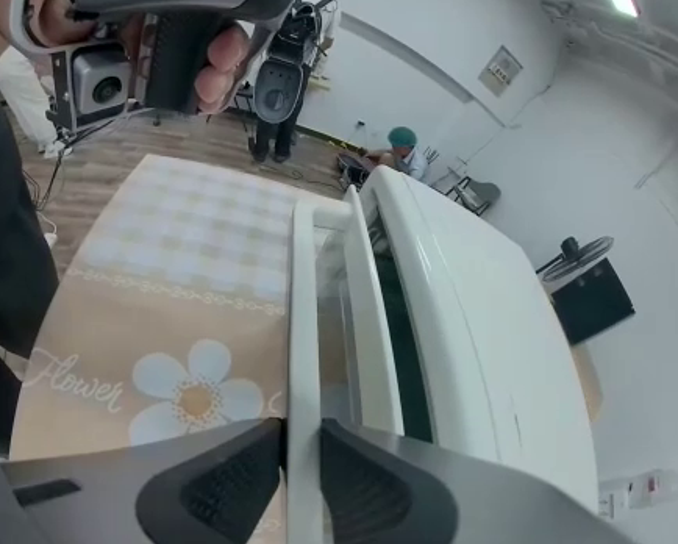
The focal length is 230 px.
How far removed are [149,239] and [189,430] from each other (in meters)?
0.319

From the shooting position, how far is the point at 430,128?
9.629 feet

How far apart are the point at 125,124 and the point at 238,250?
266.2 centimetres

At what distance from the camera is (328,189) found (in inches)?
90.06

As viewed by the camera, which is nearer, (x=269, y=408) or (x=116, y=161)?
(x=269, y=408)

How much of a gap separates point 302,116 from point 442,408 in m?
3.287

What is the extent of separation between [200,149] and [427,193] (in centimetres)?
232.2

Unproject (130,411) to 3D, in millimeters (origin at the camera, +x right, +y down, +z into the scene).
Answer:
(-252, 164, 189)

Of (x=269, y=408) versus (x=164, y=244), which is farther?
(x=164, y=244)

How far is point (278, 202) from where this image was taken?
1.795 ft

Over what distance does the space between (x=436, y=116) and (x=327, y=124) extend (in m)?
1.410

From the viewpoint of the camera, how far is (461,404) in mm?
107

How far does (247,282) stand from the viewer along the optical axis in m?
0.382

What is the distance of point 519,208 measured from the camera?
8.601ft

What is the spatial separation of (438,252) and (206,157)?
2262 mm

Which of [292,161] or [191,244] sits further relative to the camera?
[292,161]

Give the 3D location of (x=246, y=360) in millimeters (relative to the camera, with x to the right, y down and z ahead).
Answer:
(-132, 125, 305)

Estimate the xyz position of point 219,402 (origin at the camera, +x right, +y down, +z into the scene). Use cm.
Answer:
(-15.4, 16.8, 25.3)

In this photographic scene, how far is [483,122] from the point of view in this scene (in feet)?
9.275

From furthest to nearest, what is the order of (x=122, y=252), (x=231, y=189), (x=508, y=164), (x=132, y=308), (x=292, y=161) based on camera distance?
(x=508, y=164), (x=292, y=161), (x=231, y=189), (x=122, y=252), (x=132, y=308)

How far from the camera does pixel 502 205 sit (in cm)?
283.3

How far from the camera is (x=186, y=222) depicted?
0.393 m

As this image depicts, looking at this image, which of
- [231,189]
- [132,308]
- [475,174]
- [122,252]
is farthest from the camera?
[475,174]
